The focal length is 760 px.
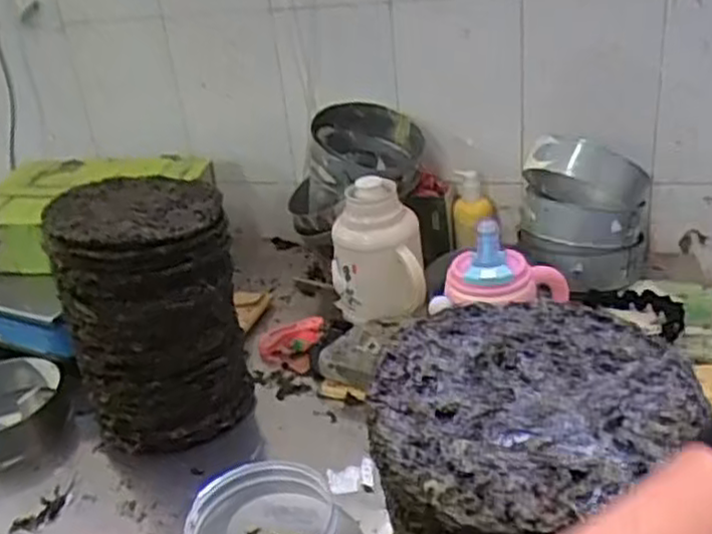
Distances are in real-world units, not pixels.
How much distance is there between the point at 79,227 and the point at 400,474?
531 millimetres

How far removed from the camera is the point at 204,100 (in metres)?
1.237

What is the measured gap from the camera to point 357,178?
1.074m

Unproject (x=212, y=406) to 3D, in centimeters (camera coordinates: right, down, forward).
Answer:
(-17.8, 17.2, 94.0)

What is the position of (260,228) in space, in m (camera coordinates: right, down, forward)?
(-0.172, -0.070, 1.365)

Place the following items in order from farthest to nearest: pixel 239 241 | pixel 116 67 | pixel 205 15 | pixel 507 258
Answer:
pixel 239 241
pixel 116 67
pixel 205 15
pixel 507 258

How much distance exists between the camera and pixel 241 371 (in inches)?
39.51

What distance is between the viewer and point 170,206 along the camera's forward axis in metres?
0.883

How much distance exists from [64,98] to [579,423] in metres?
1.129

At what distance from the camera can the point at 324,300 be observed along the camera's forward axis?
118.7cm

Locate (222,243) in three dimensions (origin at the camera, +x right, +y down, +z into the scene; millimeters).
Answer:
(-154, -27, 875)

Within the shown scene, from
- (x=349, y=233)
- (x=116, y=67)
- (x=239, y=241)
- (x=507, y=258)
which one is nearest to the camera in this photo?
(x=507, y=258)

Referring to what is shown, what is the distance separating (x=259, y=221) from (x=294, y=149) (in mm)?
184

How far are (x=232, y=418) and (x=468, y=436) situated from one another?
1.841 ft

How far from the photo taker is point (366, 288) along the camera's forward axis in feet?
3.520

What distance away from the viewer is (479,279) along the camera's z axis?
87.0 centimetres

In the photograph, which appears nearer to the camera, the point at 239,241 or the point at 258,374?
the point at 258,374

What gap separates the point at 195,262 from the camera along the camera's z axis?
84.1 centimetres

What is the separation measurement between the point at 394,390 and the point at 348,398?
503 millimetres

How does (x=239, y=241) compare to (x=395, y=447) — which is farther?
(x=239, y=241)

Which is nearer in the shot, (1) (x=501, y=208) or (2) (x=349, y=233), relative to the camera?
(2) (x=349, y=233)

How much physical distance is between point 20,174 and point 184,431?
594 millimetres

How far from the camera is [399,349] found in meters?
0.516
